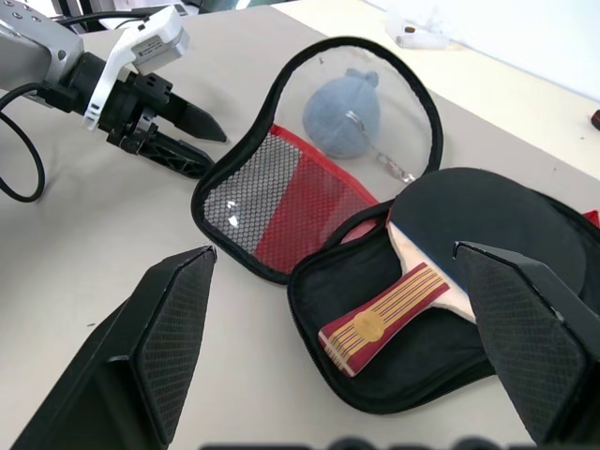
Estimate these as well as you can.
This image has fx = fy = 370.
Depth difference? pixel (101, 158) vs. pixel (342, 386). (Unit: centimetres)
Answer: It's 12.6cm deeper.
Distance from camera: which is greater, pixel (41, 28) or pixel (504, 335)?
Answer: Pixel (41, 28), by depth.
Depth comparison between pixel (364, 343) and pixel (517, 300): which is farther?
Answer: pixel (364, 343)
